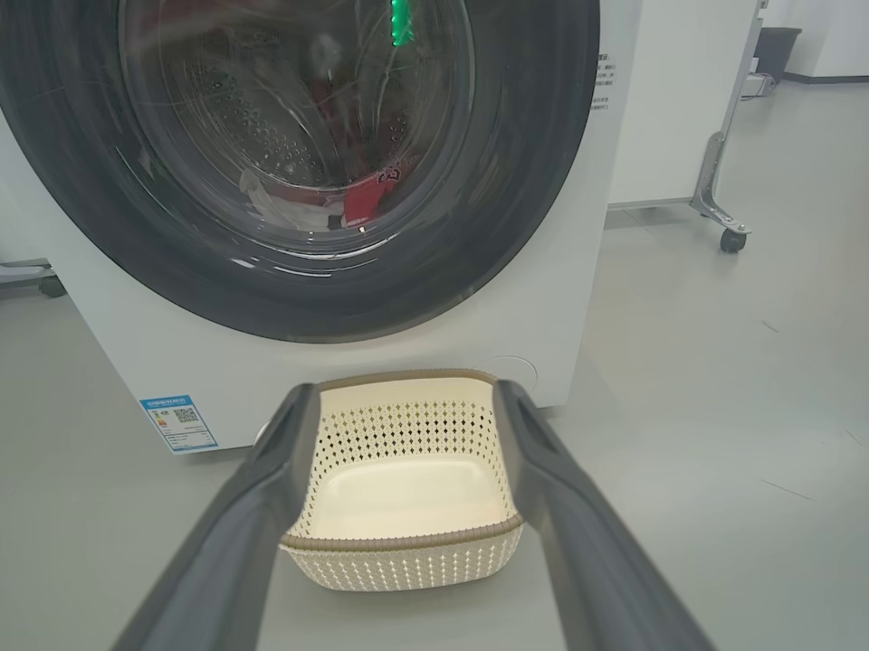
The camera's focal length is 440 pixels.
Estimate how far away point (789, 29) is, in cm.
228.8
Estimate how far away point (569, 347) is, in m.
0.57
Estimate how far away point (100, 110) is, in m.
0.37
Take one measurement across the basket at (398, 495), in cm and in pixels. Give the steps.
Real span ≈ 24.2 cm
Opposite edges: (389, 373), (406, 590)
Span in the image = √((406 - 389)² + (590 - 373)²) = 218 px
